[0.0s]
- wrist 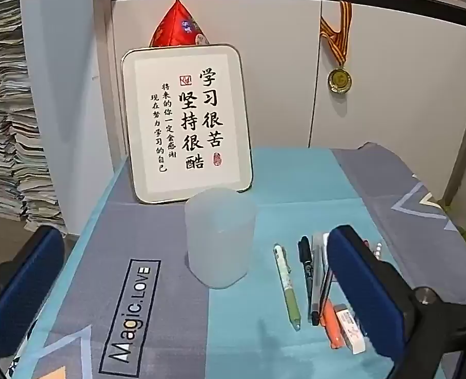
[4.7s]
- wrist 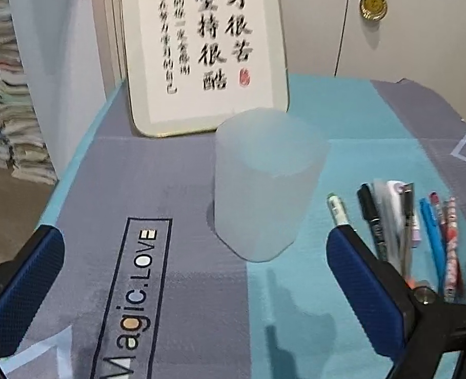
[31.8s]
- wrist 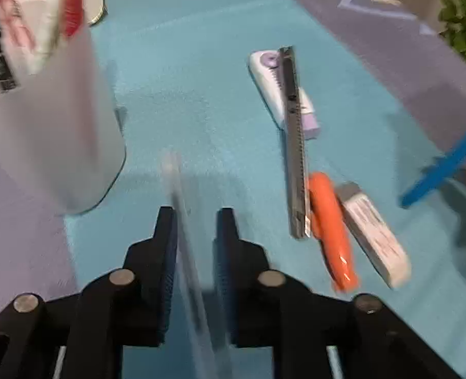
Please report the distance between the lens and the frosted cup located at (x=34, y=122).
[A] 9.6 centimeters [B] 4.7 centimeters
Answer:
A
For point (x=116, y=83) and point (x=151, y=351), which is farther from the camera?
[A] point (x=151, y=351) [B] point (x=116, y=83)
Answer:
B
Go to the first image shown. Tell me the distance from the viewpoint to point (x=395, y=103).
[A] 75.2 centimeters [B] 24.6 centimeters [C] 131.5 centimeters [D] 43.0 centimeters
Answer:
A
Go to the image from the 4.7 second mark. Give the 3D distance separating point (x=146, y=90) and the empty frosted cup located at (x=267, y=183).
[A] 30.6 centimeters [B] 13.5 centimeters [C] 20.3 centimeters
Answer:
C
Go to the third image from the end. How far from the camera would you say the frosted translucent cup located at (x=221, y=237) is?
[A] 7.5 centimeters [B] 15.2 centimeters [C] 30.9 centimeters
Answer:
C
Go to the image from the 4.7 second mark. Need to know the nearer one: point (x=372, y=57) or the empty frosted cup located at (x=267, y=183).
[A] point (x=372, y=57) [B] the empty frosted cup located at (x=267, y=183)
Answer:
B
